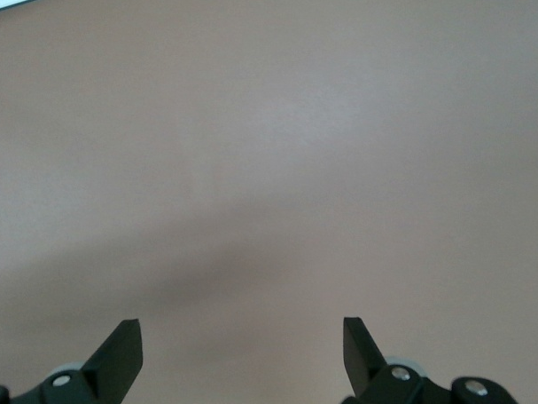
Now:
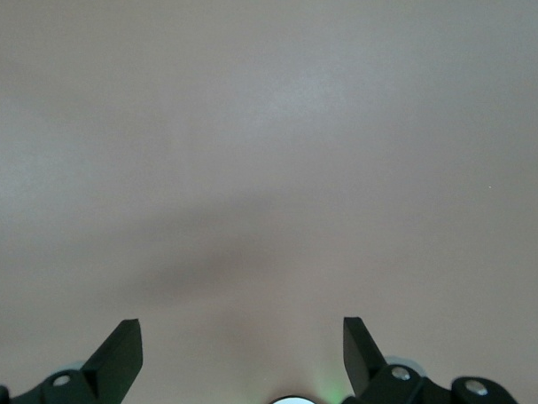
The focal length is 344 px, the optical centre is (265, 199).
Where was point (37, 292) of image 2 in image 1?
[49, 354]
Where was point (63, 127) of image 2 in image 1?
[75, 175]
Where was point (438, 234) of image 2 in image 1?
[492, 278]
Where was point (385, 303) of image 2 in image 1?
[435, 356]
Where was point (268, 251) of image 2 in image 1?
[301, 302]
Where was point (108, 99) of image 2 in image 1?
[123, 143]
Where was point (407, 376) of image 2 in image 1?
on the gripper
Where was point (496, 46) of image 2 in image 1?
out of view
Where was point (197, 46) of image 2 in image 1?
[217, 83]
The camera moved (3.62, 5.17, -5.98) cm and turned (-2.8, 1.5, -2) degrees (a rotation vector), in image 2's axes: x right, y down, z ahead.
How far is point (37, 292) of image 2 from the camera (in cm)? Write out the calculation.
Same point in image 1: (49, 354)
Lens distortion: small
With the camera's turn undone = (49, 354) rotated by (2.8, -1.5, 2) degrees = (36, 329)
Disparity in y = 329 − 292 = 37 px
Pixels from centre = 329 − 199 = 130 px
Depth = (focal length × move down − pixels from centre × move ahead) ÷ disparity = (344 × 5.17 − 130 × (-5.98)) ÷ 37 = (1778.48 − (-777.4)) ÷ 37 = 2555.88 ÷ 37 = 69.1 cm
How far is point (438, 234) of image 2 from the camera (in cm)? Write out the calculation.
Same point in image 1: (492, 278)
Lens distortion: small
With the camera's turn undone = (492, 278) rotated by (2.8, -1.5, 2) degrees = (475, 267)
Disparity in x = 475 − 438 = 37 px
Pixels from centre = 475 − 265 = 210 px
Depth = (focal length × move right − pixels from centre × move ahead) ÷ disparity = (344 × 3.62 − 210 × (-5.98)) ÷ 37 = (1245.28 − (-1255.8)) ÷ 37 = 2501.08 ÷ 37 = 67.6 cm
